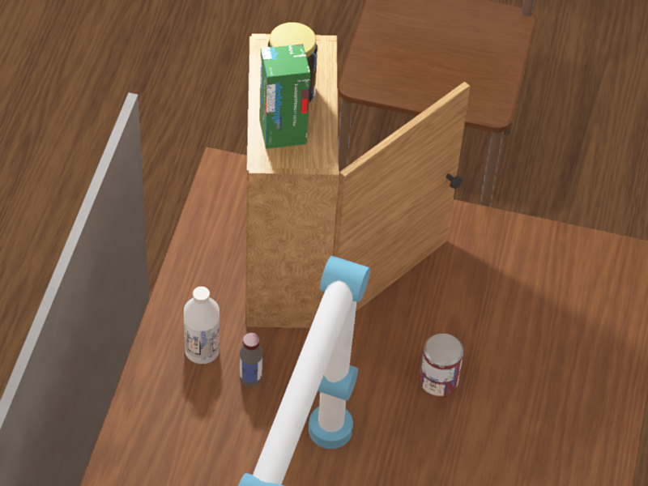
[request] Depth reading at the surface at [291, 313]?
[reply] Roughly 3.64 metres
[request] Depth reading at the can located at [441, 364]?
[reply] Roughly 3.51 metres
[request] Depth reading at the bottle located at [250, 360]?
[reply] Roughly 3.52 metres
